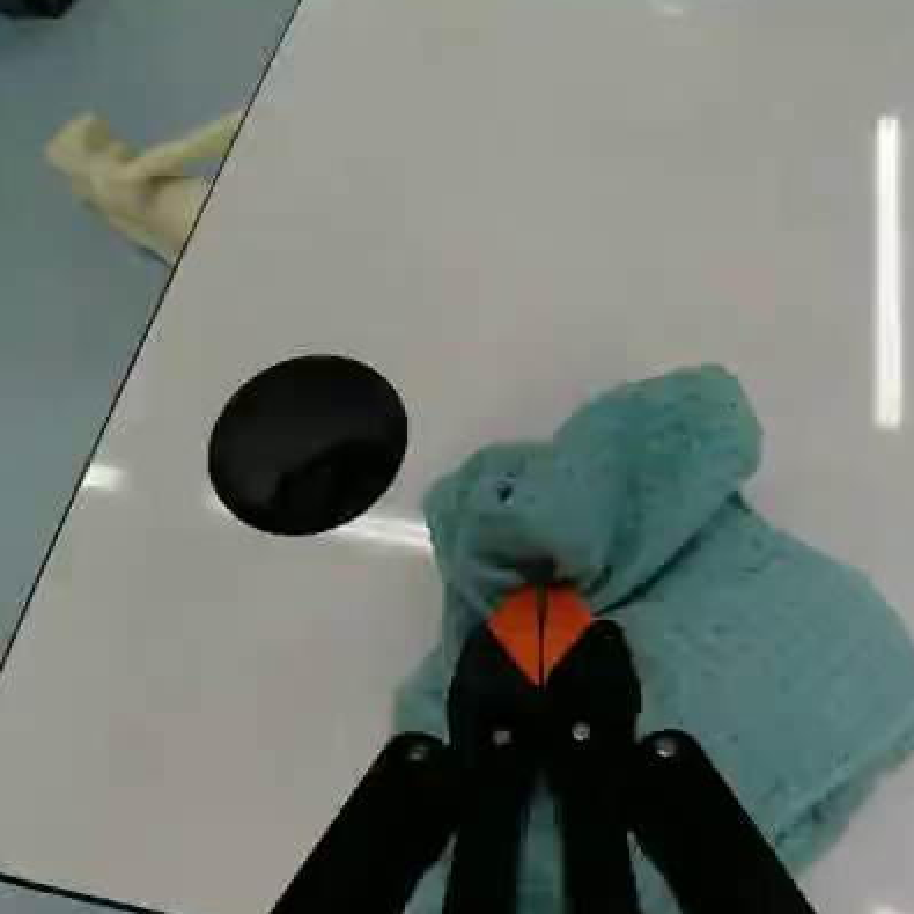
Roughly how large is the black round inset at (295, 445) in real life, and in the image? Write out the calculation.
Physical size ≈ 8.9 cm
Opposite edges: (209, 445), (406, 445)
Size in pixels = 406 − 209 = 197 px
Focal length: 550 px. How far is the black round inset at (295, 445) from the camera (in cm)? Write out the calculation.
Depth = focal length × physical size / size in pixels = 550 × 8.9 / 197 = 24.8 cm
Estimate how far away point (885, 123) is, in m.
0.307
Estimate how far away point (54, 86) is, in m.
1.411
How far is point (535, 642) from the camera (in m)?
0.135
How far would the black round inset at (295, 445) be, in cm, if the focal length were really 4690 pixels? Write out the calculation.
Depth = focal length × physical size / size in pixels = 4690 × 8.9 / 197 = 211.9 cm
